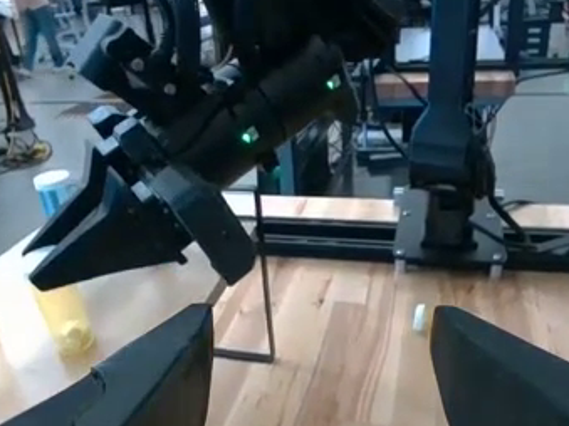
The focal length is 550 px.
Moving the gripper left: does that take it away from the yellow medicine bottle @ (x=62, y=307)?
A) Yes B) No
Answer: B)
Say the robot moves its gripper 76 millimeters forward in the direction it's pointing. Would the fingertips end up short of where they'd be level with the yellow medicine bottle?
A) No B) Yes
Answer: B)
